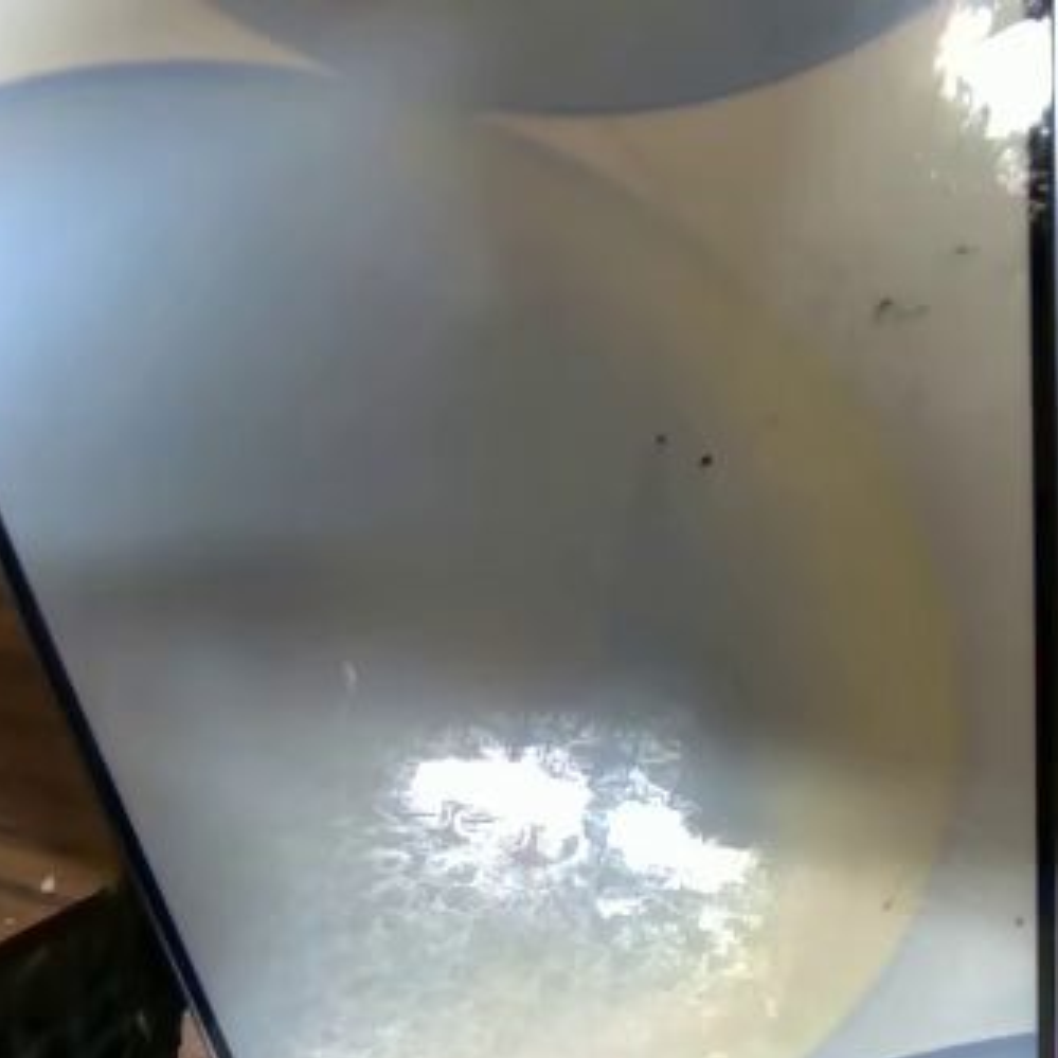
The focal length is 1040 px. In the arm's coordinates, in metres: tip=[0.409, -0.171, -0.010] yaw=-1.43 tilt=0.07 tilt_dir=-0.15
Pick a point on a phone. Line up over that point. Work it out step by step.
Phone: at (481, 328)
Where the gripper would land: (668, 939)
Error right in the picture ≈ -0.013 m
Error up in the picture ≈ 0.055 m
Picture right, in the arm's axes = (cos(yaw), sin(yaw)) = (cos(-1.43), sin(-1.43)) = (0.140, -0.990)
Picture up, in the arm's axes = (-sin(yaw), cos(yaw)) = (0.990, 0.140)
Move = error right * picture right + error up * picture up = -0.013 * (0.140, -0.990) + 0.055 * (0.990, 0.140) = (0.053, 0.021) m
Goal = tip + move = (0.409, -0.171) + (0.053, 0.021) = (0.462, -0.150) m
Length of the move = sqrt(0.053^2 + 0.021^2) = 0.057 m
Lined up before moving (within 0.02 m)? 0.057 >= 0.02, so no
